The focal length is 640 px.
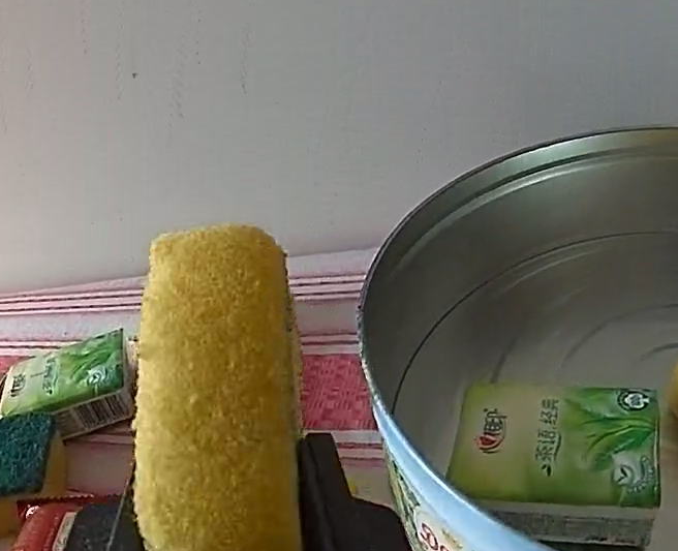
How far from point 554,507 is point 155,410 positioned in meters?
0.145

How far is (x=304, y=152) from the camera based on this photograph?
385 millimetres

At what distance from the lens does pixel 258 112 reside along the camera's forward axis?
0.375 m

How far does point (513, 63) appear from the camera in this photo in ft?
1.107

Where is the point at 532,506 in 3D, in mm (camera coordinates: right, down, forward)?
(64, 72, 189)

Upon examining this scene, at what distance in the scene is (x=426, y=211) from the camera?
286 mm

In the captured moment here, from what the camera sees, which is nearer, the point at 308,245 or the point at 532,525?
the point at 532,525

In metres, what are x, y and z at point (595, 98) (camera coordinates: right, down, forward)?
(0.152, -0.100, 0.340)

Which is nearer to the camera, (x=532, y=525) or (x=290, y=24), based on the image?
(x=532, y=525)

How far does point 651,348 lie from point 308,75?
0.237 meters

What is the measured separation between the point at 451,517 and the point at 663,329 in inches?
7.09

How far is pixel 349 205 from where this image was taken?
15.76 inches

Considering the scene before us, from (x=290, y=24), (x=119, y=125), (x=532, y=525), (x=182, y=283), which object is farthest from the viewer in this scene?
(x=119, y=125)

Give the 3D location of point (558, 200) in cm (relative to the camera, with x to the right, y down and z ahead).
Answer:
(11.6, -3.9, 32.0)

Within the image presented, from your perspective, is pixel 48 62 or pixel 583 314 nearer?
pixel 583 314

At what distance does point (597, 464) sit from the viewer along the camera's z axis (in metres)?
0.191

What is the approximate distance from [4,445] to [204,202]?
0.690ft

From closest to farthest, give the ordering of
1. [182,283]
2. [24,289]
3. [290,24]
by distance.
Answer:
[182,283]
[290,24]
[24,289]

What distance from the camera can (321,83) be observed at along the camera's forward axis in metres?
0.360

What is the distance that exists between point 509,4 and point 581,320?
6.72 inches

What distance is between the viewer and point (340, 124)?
37.3 centimetres

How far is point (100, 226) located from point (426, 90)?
0.247 m

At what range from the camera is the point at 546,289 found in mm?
317
